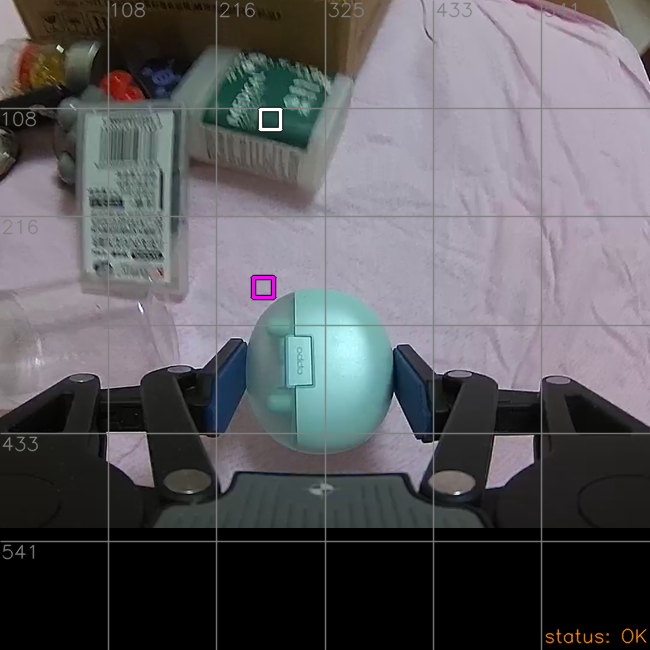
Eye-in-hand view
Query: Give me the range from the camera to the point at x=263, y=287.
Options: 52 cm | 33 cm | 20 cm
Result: 20 cm
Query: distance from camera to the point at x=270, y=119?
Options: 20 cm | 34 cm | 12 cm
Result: 20 cm
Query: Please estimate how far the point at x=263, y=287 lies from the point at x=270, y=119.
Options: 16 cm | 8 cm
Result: 8 cm
